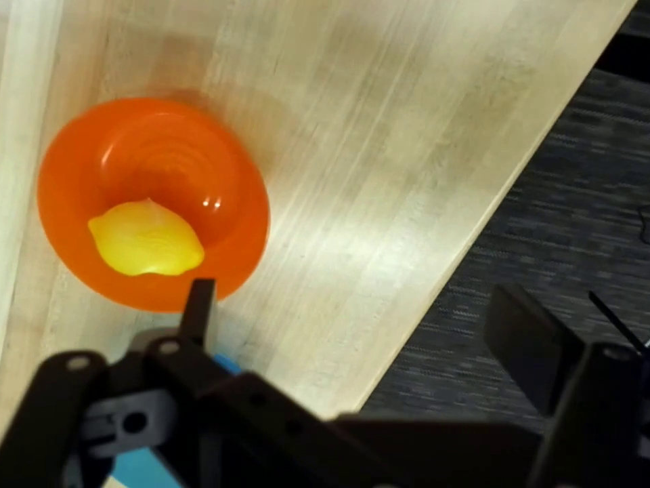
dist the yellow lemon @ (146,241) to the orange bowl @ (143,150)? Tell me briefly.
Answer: I'd say 5.6 cm.
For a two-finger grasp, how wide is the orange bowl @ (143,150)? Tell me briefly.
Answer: Roughly 12.3 cm.
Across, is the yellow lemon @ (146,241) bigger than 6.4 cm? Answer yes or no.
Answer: no
